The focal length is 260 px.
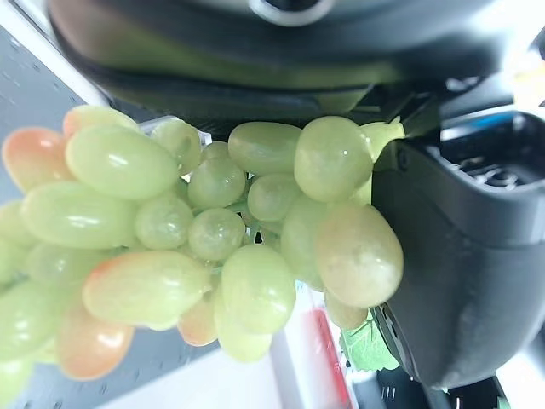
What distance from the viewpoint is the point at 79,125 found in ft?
0.266

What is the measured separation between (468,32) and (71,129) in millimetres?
105

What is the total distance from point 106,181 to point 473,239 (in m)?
0.088

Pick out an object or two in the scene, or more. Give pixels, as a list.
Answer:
- grapes (213,248)

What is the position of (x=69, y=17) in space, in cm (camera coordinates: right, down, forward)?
(-3.6, -3.2, 4.2)

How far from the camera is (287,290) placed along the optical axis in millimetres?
75

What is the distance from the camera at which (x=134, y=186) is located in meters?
0.075

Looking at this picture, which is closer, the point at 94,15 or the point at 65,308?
the point at 94,15

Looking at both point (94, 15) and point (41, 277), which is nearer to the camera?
point (94, 15)

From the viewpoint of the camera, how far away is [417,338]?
0.068 metres

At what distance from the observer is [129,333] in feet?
0.269

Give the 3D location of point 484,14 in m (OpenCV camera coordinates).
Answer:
(0.030, -0.030, 0.039)

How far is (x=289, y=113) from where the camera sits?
6.2 centimetres

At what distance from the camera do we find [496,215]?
1.75 inches

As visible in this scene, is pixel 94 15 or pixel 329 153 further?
pixel 329 153

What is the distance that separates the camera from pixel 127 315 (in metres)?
0.072

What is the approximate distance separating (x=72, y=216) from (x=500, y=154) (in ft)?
0.336

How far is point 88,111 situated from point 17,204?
1.39 inches
